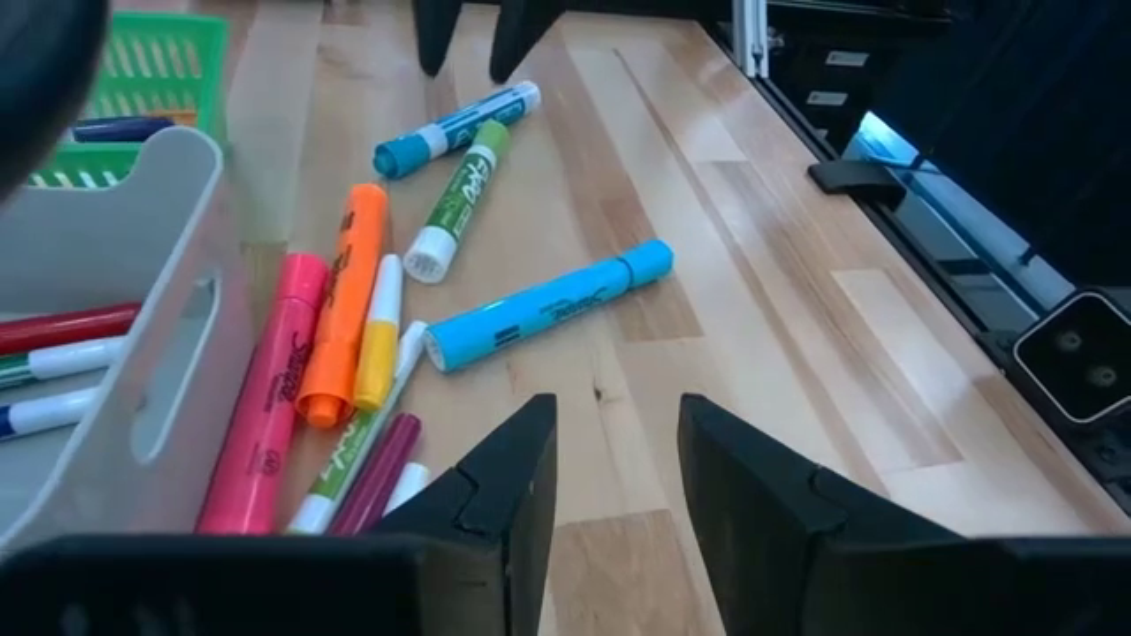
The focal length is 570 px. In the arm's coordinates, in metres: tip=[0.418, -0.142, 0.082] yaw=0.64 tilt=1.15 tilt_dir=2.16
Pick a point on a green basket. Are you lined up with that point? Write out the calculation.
Green basket: at (163, 52)
Where the gripper would land, going straight down: (572, 604)
Error right in the picture ≈ -0.202 m
Error up in the picture ≈ 0.219 m
Picture right, in the arm's axes = (cos(yaw), sin(yaw)) = (cos(0.64), sin(0.64)) = (0.802, 0.597)
Picture up, in the arm's axes = (-sin(yaw), cos(yaw)) = (-0.597, 0.802)
Move = error right × picture right + error up × picture up = -0.202 × (0.802, 0.597) + 0.219 × (-0.597, 0.802) = (-0.293, 0.055) m
New position = tip + move = (0.418, -0.142) + (-0.293, 0.055) = (0.125, -0.087) m
Length of the move = √((-0.293)² + 0.055²) = 0.298 m
Lined up (within 0.02 m)? 0.298 ≥ 0.02, so no
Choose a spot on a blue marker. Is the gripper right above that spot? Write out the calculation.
Blue marker: at (478, 333)
Where the gripper would land, going straight down: (572, 604)
Error right in the picture ≈ -0.039 m
Error up in the picture ≈ 0.091 m
Picture right, in the arm's axes = (cos(yaw), sin(yaw)) = (cos(0.64), sin(0.64)) = (0.802, 0.597)
Picture up, in the arm's axes = (-sin(yaw), cos(yaw)) = (-0.597, 0.802)
Move = error right × picture right + error up × picture up = -0.039 × (0.802, 0.597) + 0.091 × (-0.597, 0.802) = (-0.086, 0.050) m
New position = tip + move = (0.418, -0.142) + (-0.086, 0.050) = (0.332, -0.092) m
Length of the move = √((-0.086)² + 0.050²) = 0.099 m
Lined up (within 0.02 m)? 0.099 ≥ 0.02, so no
